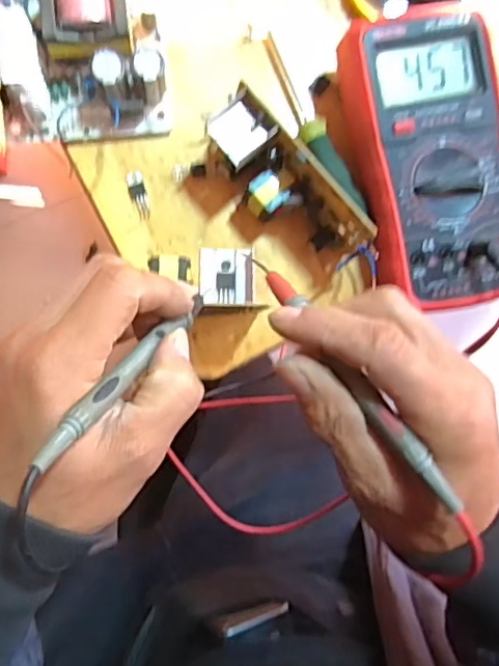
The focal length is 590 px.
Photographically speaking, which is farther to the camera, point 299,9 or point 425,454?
point 299,9

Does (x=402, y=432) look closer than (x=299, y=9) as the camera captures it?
Yes

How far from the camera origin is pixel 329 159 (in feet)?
1.250

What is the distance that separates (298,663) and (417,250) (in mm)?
258

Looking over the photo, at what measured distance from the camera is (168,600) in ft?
1.580

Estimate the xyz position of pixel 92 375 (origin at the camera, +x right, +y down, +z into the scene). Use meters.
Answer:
(-0.063, 0.016, 0.237)

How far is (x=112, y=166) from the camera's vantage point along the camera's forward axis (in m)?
0.381

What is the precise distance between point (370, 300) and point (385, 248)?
115 mm

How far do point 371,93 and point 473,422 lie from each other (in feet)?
0.680

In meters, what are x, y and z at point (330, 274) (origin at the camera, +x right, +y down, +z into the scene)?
(0.054, -0.040, 0.395)

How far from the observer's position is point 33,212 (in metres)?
0.900

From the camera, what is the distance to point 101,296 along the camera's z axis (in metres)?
0.236

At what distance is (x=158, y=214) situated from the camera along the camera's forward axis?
1.261 feet

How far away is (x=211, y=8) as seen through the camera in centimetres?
38.5

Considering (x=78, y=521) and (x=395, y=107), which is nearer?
(x=78, y=521)

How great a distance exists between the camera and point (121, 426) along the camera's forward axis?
24.2 cm

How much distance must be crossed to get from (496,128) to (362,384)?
209 millimetres

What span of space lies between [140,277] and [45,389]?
0.192ft

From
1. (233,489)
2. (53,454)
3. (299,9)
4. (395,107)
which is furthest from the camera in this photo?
(233,489)

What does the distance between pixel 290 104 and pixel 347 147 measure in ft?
0.159

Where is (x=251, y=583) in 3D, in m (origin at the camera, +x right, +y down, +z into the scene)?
(0.001, 0.194, 0.483)

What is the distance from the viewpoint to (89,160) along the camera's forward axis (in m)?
0.381

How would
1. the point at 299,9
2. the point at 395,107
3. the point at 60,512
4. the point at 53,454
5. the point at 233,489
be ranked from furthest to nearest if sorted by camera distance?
the point at 233,489
the point at 299,9
the point at 395,107
the point at 60,512
the point at 53,454
